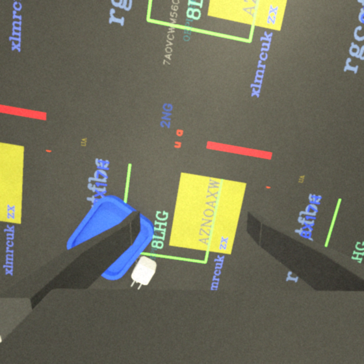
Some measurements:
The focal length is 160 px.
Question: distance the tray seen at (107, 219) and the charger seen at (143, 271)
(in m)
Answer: 0.106 m.

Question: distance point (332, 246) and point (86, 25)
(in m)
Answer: 0.550 m.

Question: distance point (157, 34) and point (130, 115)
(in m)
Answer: 0.125 m.

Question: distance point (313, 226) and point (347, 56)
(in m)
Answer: 0.280 m.

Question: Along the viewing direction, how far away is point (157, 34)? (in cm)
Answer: 23.6 cm.

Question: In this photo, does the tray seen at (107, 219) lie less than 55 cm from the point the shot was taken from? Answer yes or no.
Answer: Yes.

